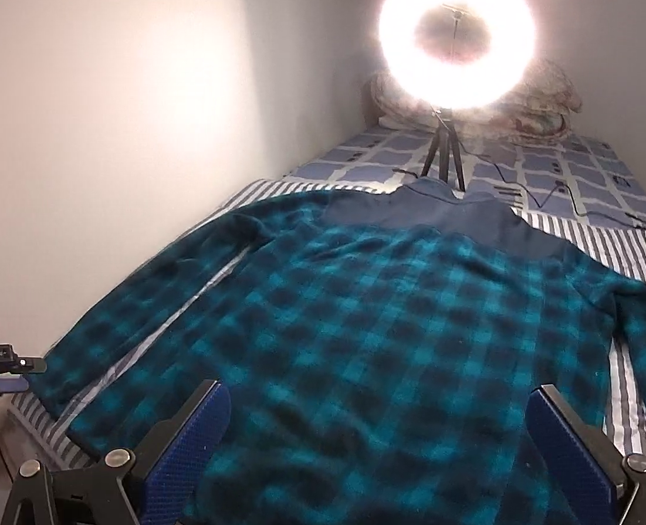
Is it pixel (626, 38) or pixel (142, 129) that's closer to the camera?
Pixel (142, 129) is closer to the camera.
Is it pixel (455, 361) or pixel (497, 92) that's closer to the camera?
Pixel (455, 361) is closer to the camera.
Is it pixel (441, 241) or pixel (441, 440) that's closer to the camera?
Pixel (441, 440) is closer to the camera.
Next, the distance between pixel (497, 92) and pixel (142, 129). Use inches. Round it.
It comes to 28 inches.
Does pixel (75, 158) sit beyond the 10 inches mark from the camera? Yes or no?
Yes
How far is pixel (75, 158) located from pixel (455, 361)? Use inches. Round it.
I'd say 26 inches.
Could you work out the distance between pixel (626, 38) and pixel (441, 440)? Use inches. Round it.
Around 66 inches.
